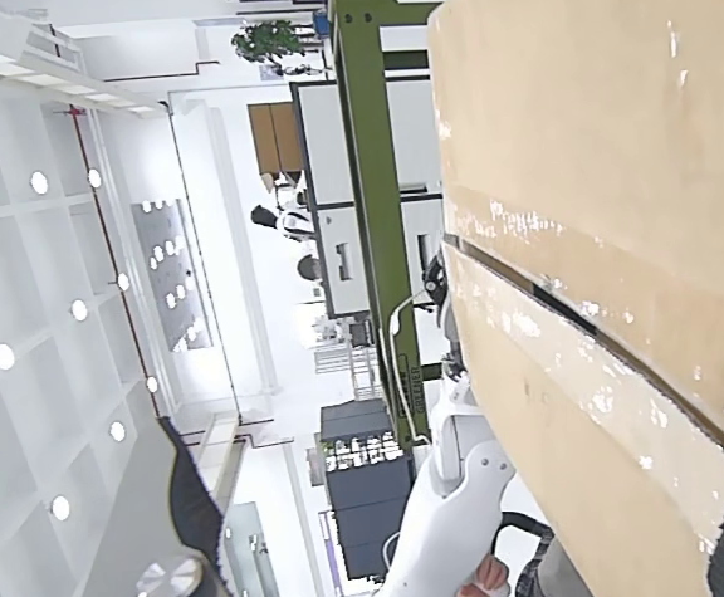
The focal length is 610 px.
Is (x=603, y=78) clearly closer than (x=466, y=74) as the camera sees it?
Yes

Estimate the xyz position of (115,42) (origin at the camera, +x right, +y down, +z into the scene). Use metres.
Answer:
(-2.585, -2.688, 7.388)

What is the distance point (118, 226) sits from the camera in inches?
306.22

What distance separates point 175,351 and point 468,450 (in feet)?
24.223

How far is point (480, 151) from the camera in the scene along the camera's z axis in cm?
26.6

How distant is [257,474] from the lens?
22.040ft

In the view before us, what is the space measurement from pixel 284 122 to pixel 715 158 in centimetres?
190.2

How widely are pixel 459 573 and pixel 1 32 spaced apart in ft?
22.079

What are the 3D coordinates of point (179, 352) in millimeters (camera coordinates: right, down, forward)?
(-2114, 655, 7554)

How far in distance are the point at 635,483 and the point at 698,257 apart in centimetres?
7.6

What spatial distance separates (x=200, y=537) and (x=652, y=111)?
0.124m

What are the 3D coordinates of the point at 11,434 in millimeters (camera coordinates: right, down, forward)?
(-2972, 1180, 5680)

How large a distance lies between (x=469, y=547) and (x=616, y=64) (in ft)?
1.728

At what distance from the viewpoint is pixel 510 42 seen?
206mm

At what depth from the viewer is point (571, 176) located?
6.76 inches

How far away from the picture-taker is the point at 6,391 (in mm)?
5802

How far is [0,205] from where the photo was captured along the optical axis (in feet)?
21.174

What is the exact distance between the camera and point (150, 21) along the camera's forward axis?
6.296 m

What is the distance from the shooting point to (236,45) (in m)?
6.538
